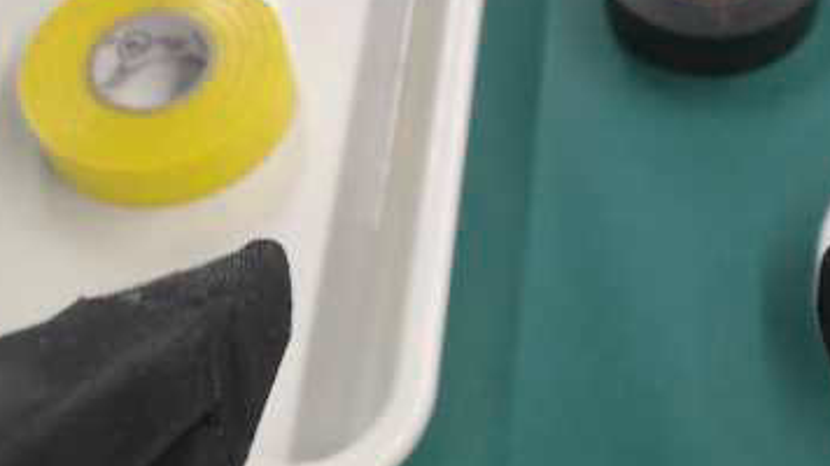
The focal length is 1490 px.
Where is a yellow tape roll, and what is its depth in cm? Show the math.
Location: (155, 80)
Edge pixels: (41, 144), (279, 25)
Apparent span = sqrt((279 - 41)^2 + (144 - 25)^2) = 266 px
Physical span: about 7.3 cm
Distance = focal length * physical span / apparent span = 1490 * 7.3 / 266 = 40.9 cm
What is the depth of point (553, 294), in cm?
39.8
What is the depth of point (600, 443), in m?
0.374
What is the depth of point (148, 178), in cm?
40.2
